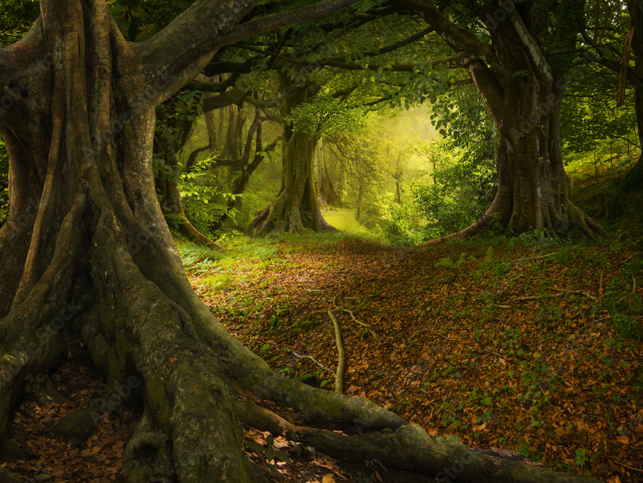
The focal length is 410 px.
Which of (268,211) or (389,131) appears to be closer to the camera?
(268,211)

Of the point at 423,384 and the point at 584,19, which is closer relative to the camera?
the point at 423,384

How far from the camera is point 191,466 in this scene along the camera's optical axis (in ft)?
8.25

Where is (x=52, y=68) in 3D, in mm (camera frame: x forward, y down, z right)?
(4770, -1951, -3045)

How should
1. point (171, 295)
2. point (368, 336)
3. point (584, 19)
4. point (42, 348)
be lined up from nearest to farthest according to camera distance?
point (42, 348)
point (171, 295)
point (368, 336)
point (584, 19)

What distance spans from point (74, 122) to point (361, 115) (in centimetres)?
1435

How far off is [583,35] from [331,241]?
9546 mm

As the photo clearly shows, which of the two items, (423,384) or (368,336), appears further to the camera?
(368,336)

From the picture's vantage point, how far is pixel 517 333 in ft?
18.3

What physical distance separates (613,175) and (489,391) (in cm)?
1053

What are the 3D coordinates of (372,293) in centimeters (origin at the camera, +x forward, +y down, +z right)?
(798, 103, 102)

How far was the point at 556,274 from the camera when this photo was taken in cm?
675

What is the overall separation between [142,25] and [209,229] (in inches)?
415

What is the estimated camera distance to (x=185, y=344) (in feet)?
11.1

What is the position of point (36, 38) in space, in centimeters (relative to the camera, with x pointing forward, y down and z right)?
(483, -232, -325)

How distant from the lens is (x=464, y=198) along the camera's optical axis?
15138 millimetres

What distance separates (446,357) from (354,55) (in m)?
7.08

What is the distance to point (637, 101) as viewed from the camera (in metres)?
7.47

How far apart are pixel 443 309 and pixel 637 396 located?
2906 mm

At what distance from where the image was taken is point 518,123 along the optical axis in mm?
9752

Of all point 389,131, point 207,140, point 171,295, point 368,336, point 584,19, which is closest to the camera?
point 171,295

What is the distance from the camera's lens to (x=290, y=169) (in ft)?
57.5

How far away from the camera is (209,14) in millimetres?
5219
